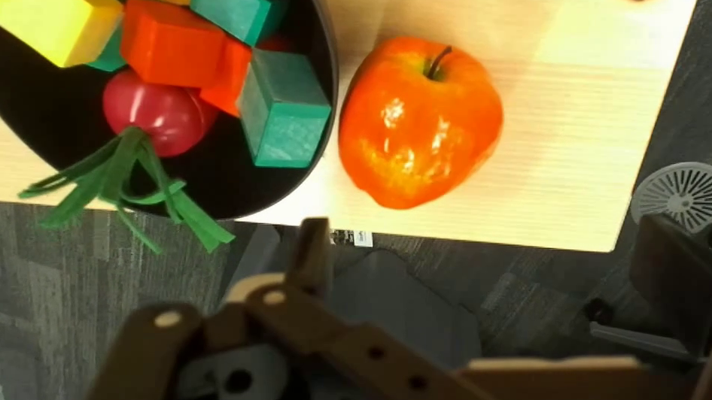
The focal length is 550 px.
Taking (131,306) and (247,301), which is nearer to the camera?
(247,301)

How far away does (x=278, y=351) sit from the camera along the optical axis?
0.355 ft

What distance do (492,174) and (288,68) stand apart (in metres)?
0.152

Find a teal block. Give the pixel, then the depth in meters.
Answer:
[284, 114], 0.267 meters

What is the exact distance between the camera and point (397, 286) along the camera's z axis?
4.928 feet

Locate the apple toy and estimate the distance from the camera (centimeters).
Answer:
(418,130), 27.5 centimeters

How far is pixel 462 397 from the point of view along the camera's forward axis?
0.075m

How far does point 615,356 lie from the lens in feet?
5.351

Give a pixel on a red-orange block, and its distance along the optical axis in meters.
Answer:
(169, 43), 0.279 meters

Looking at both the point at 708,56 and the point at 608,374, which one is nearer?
the point at 608,374

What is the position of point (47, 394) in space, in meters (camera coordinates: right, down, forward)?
(-1.159, 0.736, 2.159)

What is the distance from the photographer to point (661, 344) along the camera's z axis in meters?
1.542

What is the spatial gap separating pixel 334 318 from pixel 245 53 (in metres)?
0.222

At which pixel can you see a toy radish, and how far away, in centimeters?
(155, 111), 30.3 centimeters

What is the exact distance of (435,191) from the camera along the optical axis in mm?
297

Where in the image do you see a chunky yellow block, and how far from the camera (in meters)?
(42, 1), 0.262 meters

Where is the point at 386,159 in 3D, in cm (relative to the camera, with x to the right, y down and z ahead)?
(1.6, -2.1, 28.3)

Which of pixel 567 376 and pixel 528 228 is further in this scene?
pixel 528 228

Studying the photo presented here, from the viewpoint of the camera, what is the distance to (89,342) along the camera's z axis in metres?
1.900

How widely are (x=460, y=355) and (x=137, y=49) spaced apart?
54.70 inches

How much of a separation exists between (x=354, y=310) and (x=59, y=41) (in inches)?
46.23

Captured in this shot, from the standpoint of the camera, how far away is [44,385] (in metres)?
2.120
